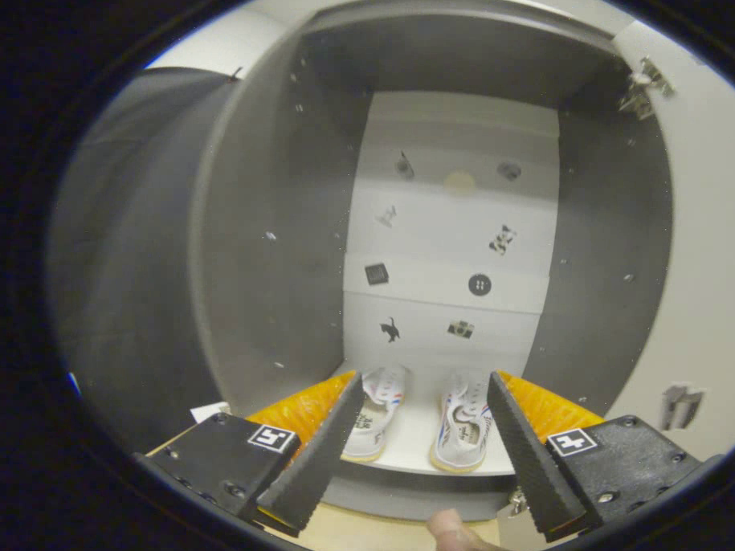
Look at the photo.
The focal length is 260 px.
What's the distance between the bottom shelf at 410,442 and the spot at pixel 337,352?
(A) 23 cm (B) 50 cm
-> (A)
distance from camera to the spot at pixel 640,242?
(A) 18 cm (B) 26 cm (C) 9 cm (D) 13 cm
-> (D)
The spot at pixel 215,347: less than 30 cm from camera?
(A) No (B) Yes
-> (B)
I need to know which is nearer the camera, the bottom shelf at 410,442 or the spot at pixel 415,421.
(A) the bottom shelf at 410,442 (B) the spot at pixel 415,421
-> (A)
